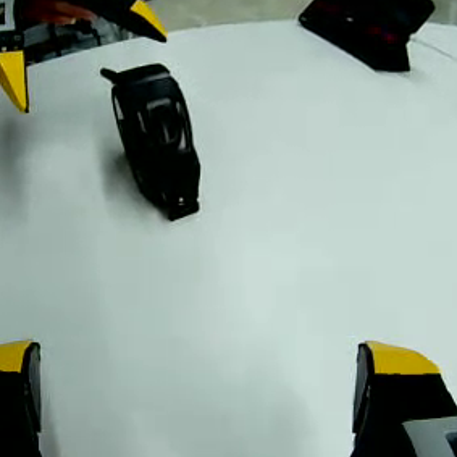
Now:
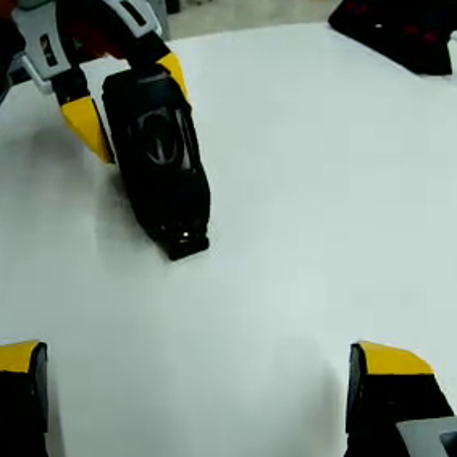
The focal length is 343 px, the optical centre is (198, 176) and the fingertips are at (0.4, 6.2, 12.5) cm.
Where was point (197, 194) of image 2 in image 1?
[191, 168]
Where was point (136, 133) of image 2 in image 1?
[146, 119]
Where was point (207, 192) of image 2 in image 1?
[198, 166]
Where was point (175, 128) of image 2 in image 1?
[176, 116]
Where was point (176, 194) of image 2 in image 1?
[175, 168]
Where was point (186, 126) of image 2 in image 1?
[183, 115]
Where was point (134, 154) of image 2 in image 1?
[143, 136]
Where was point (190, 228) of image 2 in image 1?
[185, 194]
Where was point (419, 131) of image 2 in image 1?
[375, 122]
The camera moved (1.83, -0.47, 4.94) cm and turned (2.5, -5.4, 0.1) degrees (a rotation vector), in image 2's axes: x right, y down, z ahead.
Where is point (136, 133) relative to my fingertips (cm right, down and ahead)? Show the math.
Same point in image 1: (146, 119)
Lens distortion: small
Without the rotation = (146, 119) rotated by (-2.5, 5.4, -0.1) degrees = (179, 135)
Parallax in x = 179 - 136 = 43 px
Pixels from centre = 179 - 198 = -19 px
Depth = (focal length * move right - pixels from centre * move ahead) / parallax = (343 * 1.83 - (-19) * 4.94) / 43 = (627.69 - (-93.86)) / 43 = 721.55 / 43 = 16.8 cm
Right of the camera = (x - centre x) * depth / focal length = (136 - 198) * 16.8 / 343 = -3.0 cm
Down from the camera = (y - centre y) * depth / focal length = (133 - 176) * 16.8 / 343 = -2.1 cm
From the fingertips = (right, down, depth) - fingertips = (-3.0, -2.1, 16.8) - (0.4, 6.2, 12.5) = (-3.4, -8.3, 4.3) cm
Between the fingers? no
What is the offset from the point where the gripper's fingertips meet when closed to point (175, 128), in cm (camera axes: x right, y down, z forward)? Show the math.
Same point in image 1: (176, 116)
Lens distortion: small
Without the rotation = (176, 116) rotated by (-2.5, 5.4, -0.1) degrees = (208, 131)
Parallax in x = 208 - 175 = 33 px
Pixels from centre = 208 - 198 = 10 px
Depth = (focal length * move right - pixels from centre * move ahead) / parallax = (343 * 1.83 - 10 * 4.94) / 33 = (627.69 - 49.4) / 33 = 578.29 / 33 = 17.5 cm
Right of the camera = (x - centre x) * depth / focal length = (175 - 198) * 17.5 / 343 = -1.2 cm
Down from the camera = (y - centre y) * depth / focal length = (128 - 176) * 17.5 / 343 = -2.4 cm
From the fingertips = (right, down, depth) - fingertips = (-1.2, -2.4, 17.5) - (0.4, 6.2, 12.5) = (-1.6, -8.6, 5.0) cm
Between the fingers? no
